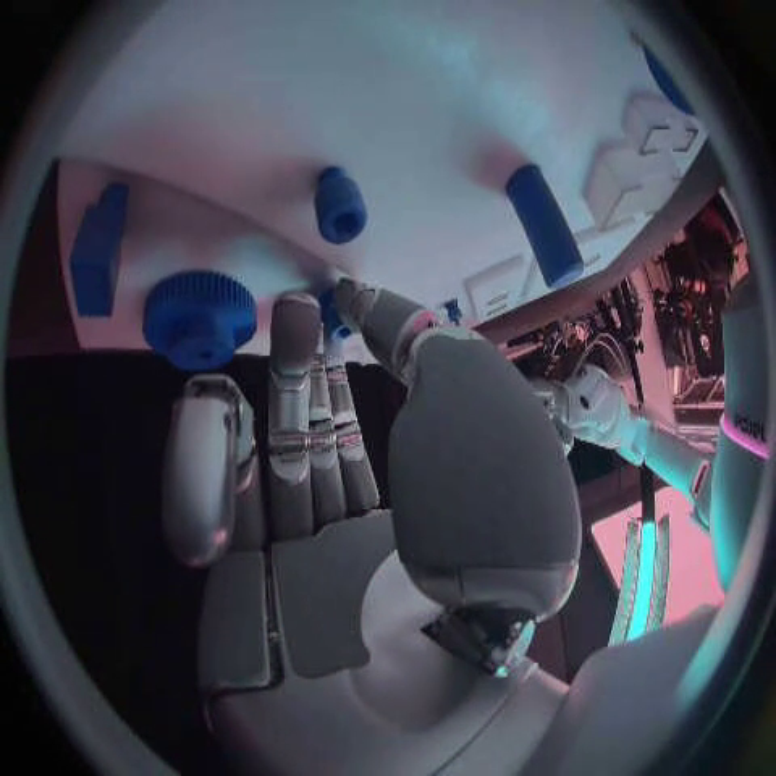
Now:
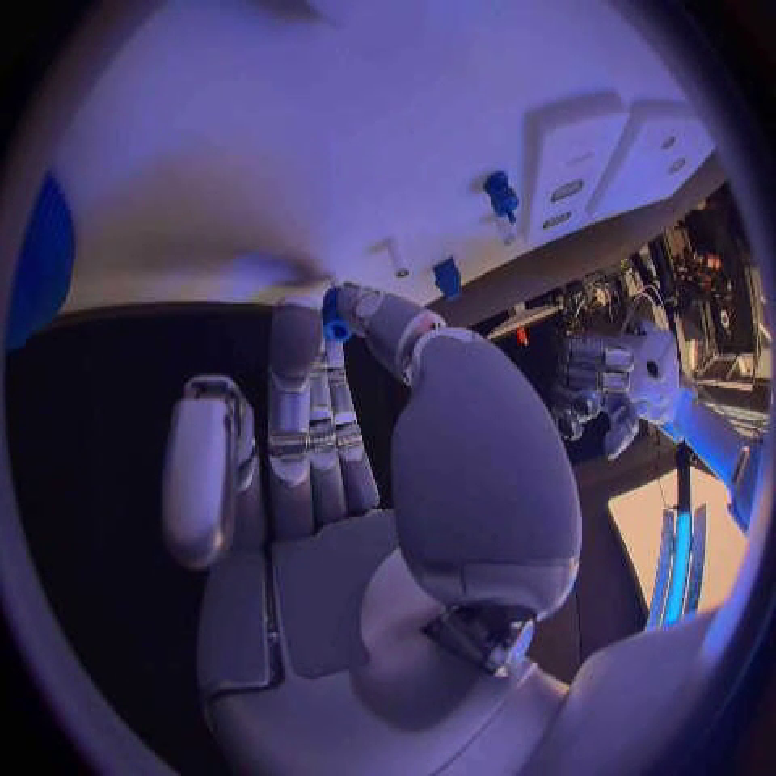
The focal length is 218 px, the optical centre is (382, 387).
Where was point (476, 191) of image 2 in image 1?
[440, 307]
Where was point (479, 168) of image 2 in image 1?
[440, 301]
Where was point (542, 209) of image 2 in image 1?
[483, 308]
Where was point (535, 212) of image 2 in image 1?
[479, 310]
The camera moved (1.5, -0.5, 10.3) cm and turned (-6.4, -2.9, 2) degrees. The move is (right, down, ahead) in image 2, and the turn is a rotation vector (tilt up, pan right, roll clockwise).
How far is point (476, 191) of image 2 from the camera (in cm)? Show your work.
Match in image 1: (440, 307)
Lens distortion: too large to triangulate
Estimated depth ≈ 9.1 cm
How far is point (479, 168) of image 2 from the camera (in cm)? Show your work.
Match in image 1: (440, 301)
Lens distortion: too large to triangulate
Estimated depth ≈ 7.6 cm
